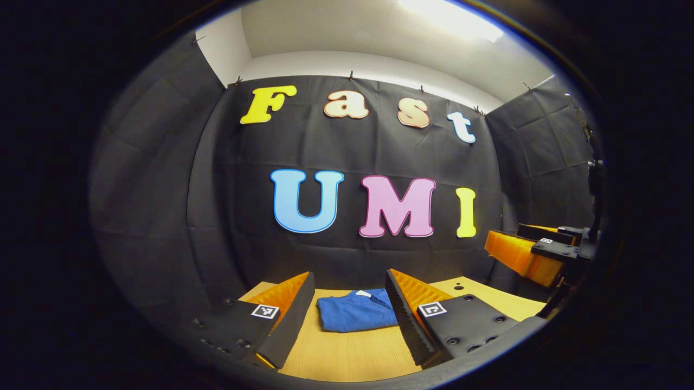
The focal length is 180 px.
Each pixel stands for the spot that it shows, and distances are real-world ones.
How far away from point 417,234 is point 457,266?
14.82 inches

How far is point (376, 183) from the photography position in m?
0.76

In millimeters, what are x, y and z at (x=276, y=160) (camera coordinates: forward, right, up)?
(736, -323, 209)

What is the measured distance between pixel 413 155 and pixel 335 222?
1.706 feet

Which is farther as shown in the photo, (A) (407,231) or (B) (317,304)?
(A) (407,231)

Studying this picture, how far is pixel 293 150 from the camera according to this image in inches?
29.23

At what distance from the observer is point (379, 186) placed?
0.76 m

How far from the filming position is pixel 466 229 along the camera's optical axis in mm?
761

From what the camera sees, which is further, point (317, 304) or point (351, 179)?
point (351, 179)

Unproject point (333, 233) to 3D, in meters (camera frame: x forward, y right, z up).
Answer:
(0.742, -0.056, -0.162)

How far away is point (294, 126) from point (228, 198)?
51.7cm

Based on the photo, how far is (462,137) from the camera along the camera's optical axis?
79.1cm

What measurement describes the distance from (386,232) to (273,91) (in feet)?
3.48

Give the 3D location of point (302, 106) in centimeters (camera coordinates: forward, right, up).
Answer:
(75.4, -22.7, 55.2)

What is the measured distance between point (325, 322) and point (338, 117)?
37.96 inches

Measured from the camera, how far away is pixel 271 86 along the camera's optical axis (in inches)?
29.58

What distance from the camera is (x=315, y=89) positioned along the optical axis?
76.5cm

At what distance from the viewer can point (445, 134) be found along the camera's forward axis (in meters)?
0.79

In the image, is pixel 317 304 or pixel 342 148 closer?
pixel 317 304

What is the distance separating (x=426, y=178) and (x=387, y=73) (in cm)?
84.2

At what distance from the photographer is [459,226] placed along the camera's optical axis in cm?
76.3
